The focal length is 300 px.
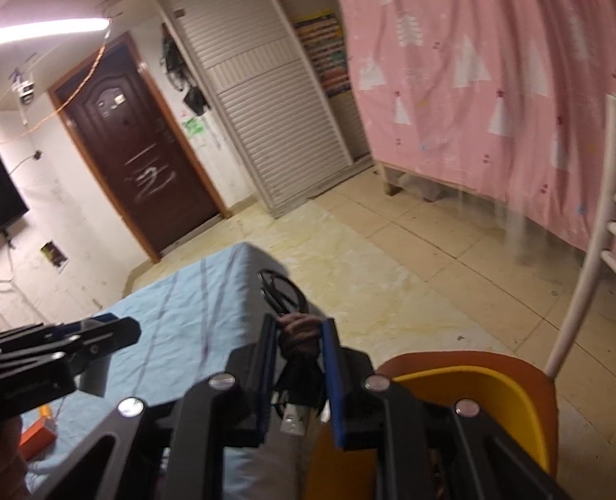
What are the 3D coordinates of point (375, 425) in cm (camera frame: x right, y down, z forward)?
(1.8, 4.6, 6.7)

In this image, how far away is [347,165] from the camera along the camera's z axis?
7.510 ft

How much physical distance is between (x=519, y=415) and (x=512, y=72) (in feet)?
3.397

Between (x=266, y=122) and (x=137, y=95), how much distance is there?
4.288 ft

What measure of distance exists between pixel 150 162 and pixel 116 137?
427mm

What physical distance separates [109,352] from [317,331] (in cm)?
12.3

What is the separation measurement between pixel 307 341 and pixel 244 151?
2.032 meters

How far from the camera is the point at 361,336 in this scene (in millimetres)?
1107

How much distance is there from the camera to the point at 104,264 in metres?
2.146

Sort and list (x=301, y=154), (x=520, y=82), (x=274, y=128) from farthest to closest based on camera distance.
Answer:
(x=301, y=154)
(x=274, y=128)
(x=520, y=82)

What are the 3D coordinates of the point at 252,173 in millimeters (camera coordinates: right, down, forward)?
(-391, -543, 2042)

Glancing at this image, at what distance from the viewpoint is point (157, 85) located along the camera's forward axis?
78.41 inches

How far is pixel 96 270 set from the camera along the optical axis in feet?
6.466

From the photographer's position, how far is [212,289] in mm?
316

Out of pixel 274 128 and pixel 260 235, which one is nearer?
pixel 274 128

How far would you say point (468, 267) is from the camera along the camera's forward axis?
44.65 inches

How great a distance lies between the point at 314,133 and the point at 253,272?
77.43 inches

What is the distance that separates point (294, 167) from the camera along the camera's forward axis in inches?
84.23

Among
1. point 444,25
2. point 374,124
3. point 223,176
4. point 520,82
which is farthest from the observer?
point 223,176

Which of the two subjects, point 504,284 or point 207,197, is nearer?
point 504,284

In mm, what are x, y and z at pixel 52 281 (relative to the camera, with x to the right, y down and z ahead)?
(-1602, 190, 1344)

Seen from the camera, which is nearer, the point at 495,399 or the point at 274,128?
the point at 495,399

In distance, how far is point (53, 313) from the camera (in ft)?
4.023
